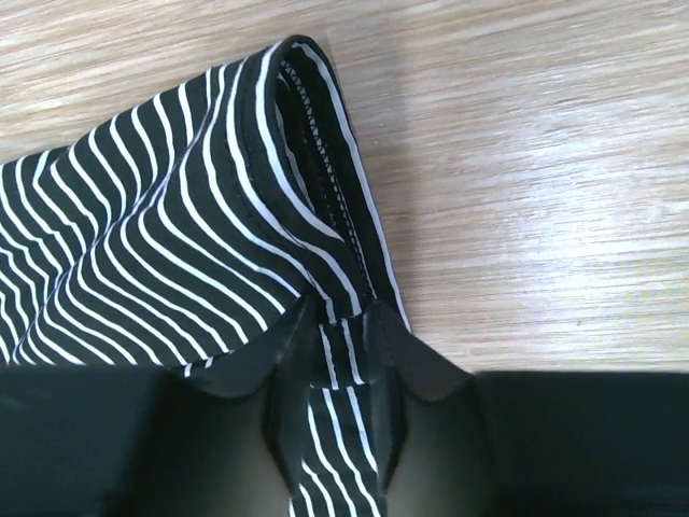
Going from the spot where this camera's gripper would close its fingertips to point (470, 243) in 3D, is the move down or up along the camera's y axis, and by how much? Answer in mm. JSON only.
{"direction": "up", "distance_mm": 23}

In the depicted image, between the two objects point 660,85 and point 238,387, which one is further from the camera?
point 660,85

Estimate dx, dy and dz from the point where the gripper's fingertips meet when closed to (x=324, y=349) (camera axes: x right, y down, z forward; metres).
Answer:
(-0.005, 0.014, -0.002)

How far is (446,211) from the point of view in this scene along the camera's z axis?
0.139 meters

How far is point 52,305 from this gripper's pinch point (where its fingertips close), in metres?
0.113

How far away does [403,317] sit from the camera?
0.149 meters

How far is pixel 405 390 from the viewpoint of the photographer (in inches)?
2.67

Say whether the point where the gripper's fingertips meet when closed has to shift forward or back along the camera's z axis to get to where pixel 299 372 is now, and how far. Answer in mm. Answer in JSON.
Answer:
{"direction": "back", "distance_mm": 41}

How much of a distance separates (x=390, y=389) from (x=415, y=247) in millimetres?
73

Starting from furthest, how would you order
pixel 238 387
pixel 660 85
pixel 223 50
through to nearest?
pixel 223 50 > pixel 660 85 > pixel 238 387

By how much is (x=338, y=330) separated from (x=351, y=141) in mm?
62

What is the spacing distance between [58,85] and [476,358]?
0.182m

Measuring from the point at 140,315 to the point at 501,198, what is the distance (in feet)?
0.436

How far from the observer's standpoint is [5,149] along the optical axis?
0.165 m

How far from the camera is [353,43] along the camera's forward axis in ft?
0.421

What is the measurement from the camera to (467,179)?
0.134 metres

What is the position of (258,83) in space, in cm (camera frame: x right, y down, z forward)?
(-2.2, -4.3, 10.4)

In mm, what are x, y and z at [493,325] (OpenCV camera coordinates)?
(52, 24, 148)

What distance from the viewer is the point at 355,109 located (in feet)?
0.441

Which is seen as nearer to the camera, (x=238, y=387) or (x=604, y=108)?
(x=238, y=387)

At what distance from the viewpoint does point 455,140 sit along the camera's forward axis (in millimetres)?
131

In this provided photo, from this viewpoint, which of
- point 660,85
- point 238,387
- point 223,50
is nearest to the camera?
point 238,387

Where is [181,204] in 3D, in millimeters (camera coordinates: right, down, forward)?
(-48, -16, 122)

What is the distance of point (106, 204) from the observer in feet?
0.498

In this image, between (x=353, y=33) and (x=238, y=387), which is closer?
(x=238, y=387)

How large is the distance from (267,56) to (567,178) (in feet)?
0.309

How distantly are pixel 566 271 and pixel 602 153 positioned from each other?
0.125ft
